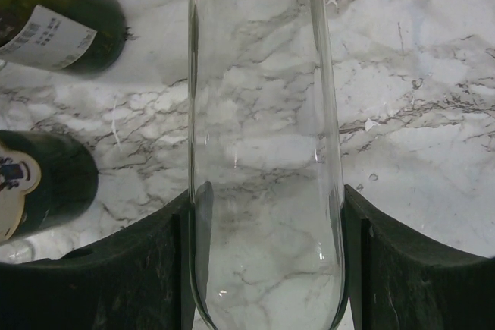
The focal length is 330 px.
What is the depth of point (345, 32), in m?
0.233
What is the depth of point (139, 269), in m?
0.072
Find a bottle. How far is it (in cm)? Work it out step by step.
Pixel: (29, 168)
Endpoints: (31, 132), (31, 234)
Size in pixels = 234 - 132 = 102 px
Actual size: about 6.6 cm
Depth = focal length * actual size / size in pixels = 330 * 6.6 / 102 = 21.4 cm
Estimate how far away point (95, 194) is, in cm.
25.8
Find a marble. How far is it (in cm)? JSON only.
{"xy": [469, 45], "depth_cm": 22.3}
